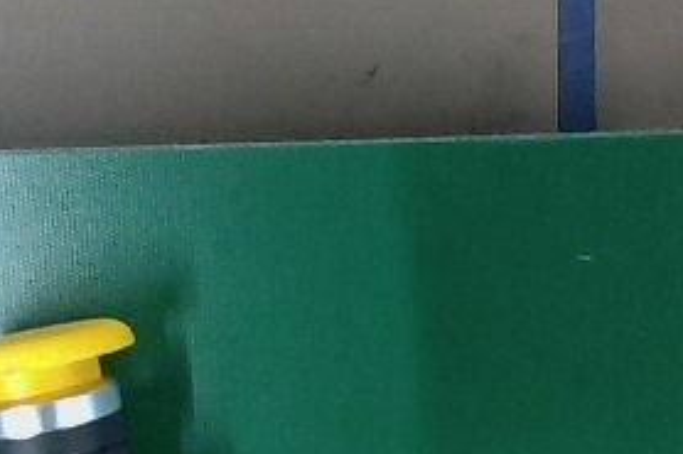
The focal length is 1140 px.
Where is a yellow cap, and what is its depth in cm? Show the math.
Pixel: (47, 361)
Edges: (28, 332), (44, 402)
Size in pixels = √((44 − 28)² + (402 − 332)²) = 72 px
Real size ≈ 1.4 cm
Depth = focal length × real size ÷ size in pixels = 1140 × 1.4 ÷ 72 = 22.2 cm
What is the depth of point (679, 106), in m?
0.308
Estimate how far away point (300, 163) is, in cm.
24.2
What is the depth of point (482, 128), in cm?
30.9
